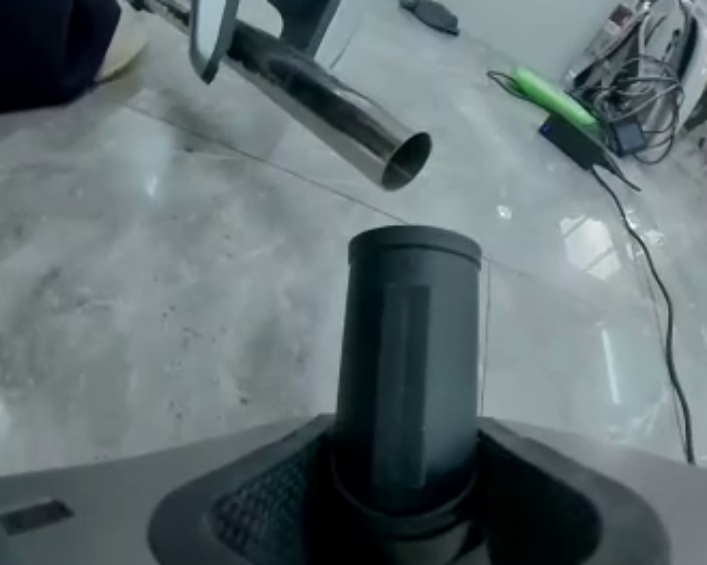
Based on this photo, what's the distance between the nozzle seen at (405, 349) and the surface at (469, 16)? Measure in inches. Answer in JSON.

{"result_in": 40.9}

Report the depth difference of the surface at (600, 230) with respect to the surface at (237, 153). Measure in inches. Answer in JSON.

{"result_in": 4.5}

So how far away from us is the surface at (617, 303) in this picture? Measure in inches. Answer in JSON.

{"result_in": 11.9}

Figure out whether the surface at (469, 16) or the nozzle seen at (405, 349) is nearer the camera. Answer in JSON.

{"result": "nozzle seen at (405, 349)"}

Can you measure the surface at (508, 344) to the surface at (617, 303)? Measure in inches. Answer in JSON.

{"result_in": 7.7}

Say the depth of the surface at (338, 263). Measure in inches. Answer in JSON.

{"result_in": 9.1}

